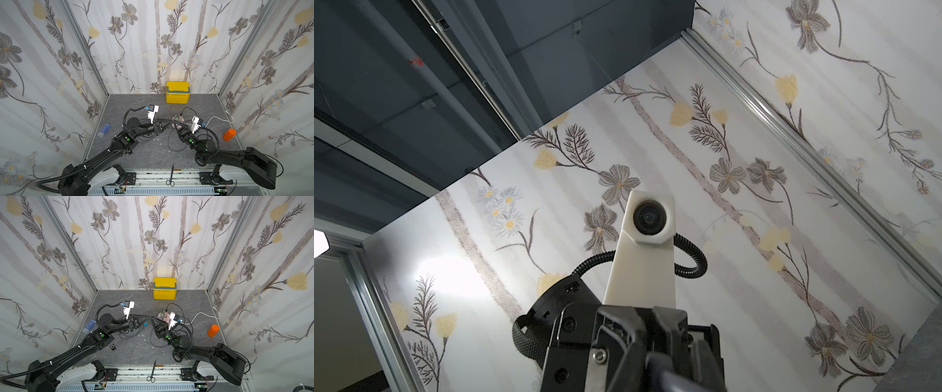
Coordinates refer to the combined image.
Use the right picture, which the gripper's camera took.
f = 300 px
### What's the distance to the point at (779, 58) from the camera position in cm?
about 72.0 centimetres

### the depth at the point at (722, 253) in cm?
about 73.4 centimetres

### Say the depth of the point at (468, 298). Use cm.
about 75.8 centimetres

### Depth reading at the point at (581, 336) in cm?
about 17.8 centimetres

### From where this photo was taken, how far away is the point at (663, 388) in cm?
about 7.5 centimetres

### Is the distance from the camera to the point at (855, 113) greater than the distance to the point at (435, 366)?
no

